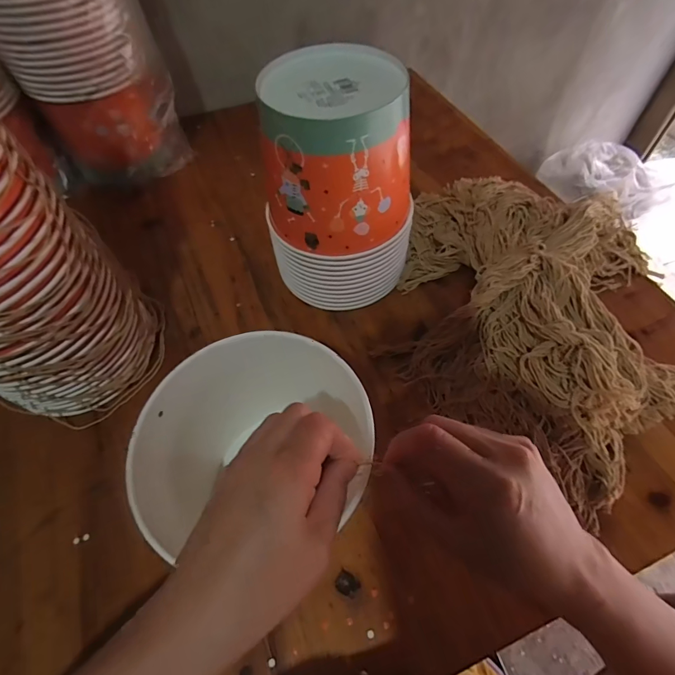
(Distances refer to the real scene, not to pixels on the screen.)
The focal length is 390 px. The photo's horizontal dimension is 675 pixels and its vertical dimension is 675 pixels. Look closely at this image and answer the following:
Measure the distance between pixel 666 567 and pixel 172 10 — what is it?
4.909ft

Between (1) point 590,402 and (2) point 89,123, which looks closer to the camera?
(1) point 590,402

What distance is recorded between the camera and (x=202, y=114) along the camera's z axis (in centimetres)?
72.1

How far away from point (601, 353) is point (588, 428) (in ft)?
0.220

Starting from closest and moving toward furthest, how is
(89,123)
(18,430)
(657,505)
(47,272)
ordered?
(47,272) → (657,505) → (18,430) → (89,123)

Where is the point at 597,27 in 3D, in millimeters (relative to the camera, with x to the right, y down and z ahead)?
(596, -712, 903)

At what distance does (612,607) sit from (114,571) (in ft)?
1.270

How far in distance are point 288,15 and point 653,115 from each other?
1168 mm

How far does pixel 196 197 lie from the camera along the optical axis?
597 mm

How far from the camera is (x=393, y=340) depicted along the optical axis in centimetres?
45.3

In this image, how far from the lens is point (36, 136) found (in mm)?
541

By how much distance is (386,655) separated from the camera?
310mm

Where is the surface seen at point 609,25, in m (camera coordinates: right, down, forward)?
(0.633, -0.726, 0.915)

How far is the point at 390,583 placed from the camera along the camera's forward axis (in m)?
0.335

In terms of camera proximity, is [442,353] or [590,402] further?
[442,353]

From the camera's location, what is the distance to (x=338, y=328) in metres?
0.465

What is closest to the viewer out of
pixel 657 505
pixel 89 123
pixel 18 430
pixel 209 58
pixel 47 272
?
pixel 47 272

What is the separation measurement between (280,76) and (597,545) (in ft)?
1.408

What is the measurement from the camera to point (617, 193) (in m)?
0.978

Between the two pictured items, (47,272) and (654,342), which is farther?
(654,342)

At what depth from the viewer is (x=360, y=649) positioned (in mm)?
311

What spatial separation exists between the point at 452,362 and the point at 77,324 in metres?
0.359

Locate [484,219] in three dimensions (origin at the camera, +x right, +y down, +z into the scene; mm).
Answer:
(174, -140, 468)
